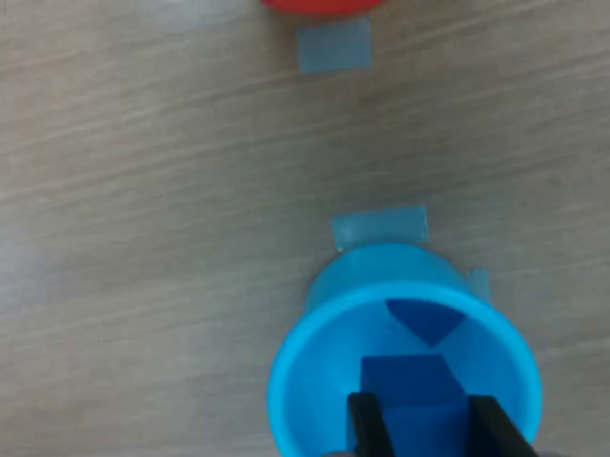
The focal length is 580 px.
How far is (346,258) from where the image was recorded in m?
0.263

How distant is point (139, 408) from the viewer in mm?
310

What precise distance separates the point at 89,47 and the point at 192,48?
4.5 centimetres

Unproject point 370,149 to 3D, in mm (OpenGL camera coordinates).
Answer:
(30, 36, -263)

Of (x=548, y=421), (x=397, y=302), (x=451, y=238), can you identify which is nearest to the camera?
(x=397, y=302)

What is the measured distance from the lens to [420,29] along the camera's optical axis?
247 millimetres

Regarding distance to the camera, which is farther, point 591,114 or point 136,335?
point 136,335

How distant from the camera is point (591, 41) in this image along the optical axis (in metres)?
0.243

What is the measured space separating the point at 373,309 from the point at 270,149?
9.1cm

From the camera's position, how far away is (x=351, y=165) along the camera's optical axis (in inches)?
10.44

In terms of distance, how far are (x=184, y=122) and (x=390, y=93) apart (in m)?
0.093

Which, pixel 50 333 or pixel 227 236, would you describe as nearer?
pixel 227 236

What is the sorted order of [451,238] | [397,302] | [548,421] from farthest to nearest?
1. [548,421]
2. [451,238]
3. [397,302]

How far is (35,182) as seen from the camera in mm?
278

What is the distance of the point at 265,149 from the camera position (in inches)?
10.46

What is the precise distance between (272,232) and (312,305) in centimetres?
5.7

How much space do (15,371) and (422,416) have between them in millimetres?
243

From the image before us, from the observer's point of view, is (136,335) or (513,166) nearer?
(513,166)

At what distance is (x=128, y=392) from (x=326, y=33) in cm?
20.6

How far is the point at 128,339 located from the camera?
0.981ft

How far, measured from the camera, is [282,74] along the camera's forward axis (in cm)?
25.6

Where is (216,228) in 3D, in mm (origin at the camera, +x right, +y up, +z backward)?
(-42, 1, -279)

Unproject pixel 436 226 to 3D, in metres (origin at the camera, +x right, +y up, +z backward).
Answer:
(0.061, 0.002, -0.271)
